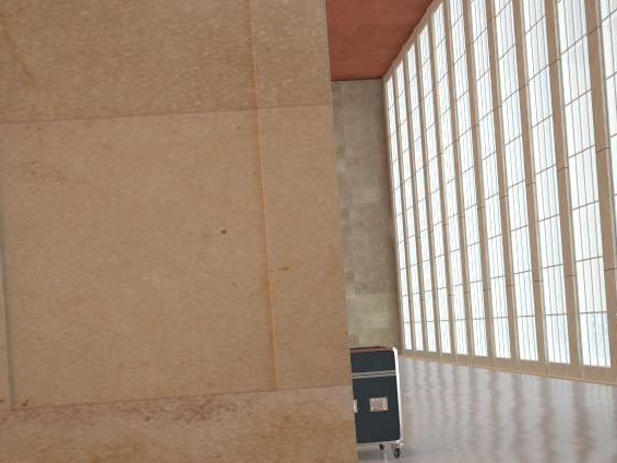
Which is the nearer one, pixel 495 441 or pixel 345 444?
pixel 345 444

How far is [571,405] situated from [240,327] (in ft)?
43.4

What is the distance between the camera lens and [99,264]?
698 cm

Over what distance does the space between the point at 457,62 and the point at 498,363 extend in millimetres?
14044

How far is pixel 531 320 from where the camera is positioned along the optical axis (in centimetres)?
3625

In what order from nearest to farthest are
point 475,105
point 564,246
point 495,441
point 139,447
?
point 139,447 < point 495,441 < point 564,246 < point 475,105

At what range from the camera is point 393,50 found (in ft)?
187

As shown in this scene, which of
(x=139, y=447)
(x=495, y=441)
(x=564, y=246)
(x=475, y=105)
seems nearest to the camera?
(x=139, y=447)

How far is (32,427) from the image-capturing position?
22.3ft

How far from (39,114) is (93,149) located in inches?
18.0

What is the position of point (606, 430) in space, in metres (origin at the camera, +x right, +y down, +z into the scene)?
(4.53, 3.02, 14.57)

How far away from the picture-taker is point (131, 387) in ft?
22.7

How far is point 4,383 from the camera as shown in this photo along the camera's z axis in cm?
680

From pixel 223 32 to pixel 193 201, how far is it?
1261 mm

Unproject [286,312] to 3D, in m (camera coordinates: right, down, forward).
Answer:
(-0.16, 0.60, 7.04)

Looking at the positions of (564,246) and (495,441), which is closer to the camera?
(495,441)

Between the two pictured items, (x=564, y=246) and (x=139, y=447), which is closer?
(x=139, y=447)

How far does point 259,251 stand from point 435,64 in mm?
43066

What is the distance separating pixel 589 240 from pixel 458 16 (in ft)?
57.0

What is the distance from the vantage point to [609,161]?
28524mm

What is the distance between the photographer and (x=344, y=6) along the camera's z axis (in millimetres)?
48383

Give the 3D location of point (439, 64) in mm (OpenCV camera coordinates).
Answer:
(6386, -8072, 48450)

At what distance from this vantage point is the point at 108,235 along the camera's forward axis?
23.0ft
